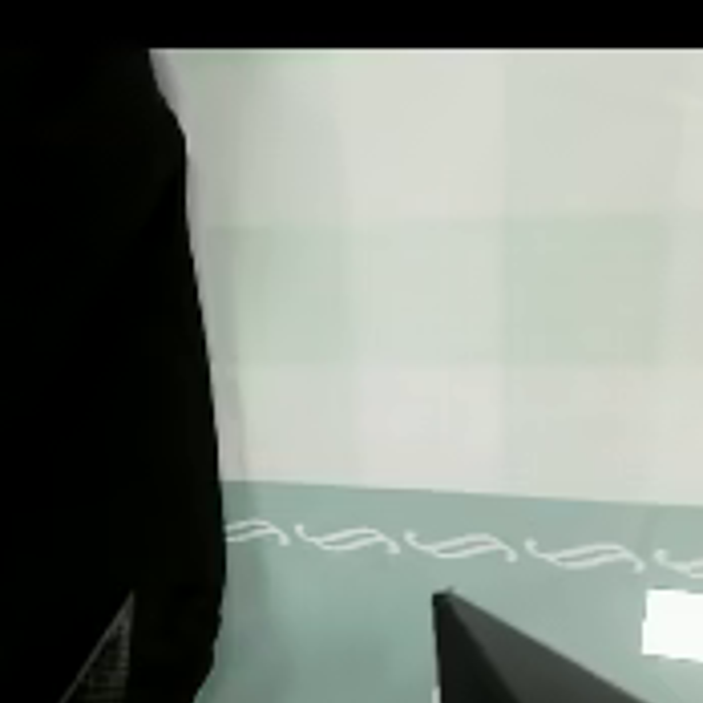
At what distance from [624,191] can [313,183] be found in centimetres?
8.1

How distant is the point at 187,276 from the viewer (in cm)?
27.9

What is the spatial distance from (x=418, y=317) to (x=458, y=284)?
15 mm

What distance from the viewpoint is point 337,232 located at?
265 mm

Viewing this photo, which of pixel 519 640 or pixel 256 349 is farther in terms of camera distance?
pixel 256 349

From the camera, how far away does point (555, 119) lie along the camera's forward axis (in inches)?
9.57

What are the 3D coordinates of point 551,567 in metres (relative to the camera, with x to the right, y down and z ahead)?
(0.063, 0.068, 0.294)

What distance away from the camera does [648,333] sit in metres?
0.260

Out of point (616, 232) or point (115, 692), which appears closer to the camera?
point (115, 692)

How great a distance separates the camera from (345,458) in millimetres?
293

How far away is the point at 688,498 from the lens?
0.277m

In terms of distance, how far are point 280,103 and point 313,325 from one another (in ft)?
0.208

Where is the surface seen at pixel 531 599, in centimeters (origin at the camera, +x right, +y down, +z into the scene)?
(5.8, 8.0, 29.9)

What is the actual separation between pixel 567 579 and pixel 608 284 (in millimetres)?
97

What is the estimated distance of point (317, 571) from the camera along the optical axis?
31.3 cm

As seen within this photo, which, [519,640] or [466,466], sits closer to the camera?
[519,640]

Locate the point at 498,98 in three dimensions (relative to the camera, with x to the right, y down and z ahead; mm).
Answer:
(37, -63, 244)

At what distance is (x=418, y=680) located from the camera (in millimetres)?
321

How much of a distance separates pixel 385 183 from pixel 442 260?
2.6cm

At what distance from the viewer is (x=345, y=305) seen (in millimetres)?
273

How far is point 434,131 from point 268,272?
0.201 ft
